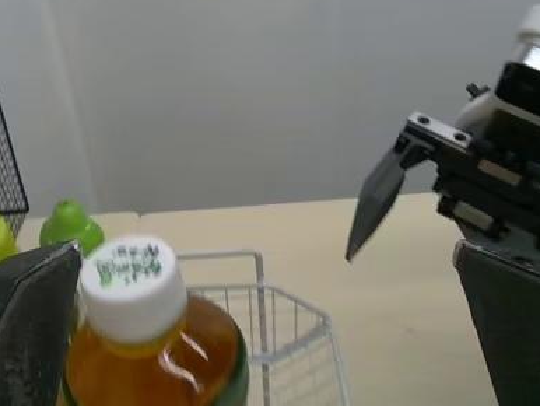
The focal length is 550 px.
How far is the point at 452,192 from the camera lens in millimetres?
281

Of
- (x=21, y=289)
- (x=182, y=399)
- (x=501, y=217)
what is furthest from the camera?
(x=501, y=217)

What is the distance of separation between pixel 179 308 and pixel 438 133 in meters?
0.161

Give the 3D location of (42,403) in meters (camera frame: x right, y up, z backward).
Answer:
(-0.033, -0.029, -0.077)

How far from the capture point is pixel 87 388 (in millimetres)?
171

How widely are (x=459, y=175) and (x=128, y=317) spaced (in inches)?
7.27

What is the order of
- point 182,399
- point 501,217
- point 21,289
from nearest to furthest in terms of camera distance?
point 21,289 → point 182,399 → point 501,217

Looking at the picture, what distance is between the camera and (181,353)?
174 millimetres

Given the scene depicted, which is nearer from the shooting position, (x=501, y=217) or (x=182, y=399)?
(x=182, y=399)

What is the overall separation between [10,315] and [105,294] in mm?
88

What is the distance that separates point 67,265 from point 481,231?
9.28 inches

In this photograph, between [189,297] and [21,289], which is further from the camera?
[189,297]

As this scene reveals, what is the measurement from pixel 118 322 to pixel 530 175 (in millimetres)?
193

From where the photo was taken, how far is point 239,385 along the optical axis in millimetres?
184

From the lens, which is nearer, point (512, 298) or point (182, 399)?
point (512, 298)

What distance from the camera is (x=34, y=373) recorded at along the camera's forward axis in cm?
7.4

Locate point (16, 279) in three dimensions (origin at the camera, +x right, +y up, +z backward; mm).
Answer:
(-35, -11, -73)

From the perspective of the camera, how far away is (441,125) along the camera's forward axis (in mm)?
274

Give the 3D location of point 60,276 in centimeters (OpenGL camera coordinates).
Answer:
(-3.4, -1.2, -8.7)

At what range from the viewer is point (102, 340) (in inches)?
6.59

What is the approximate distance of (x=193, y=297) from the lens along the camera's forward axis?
19.6 centimetres

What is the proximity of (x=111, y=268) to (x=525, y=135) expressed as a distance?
0.629ft

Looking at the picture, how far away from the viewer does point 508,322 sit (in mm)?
88
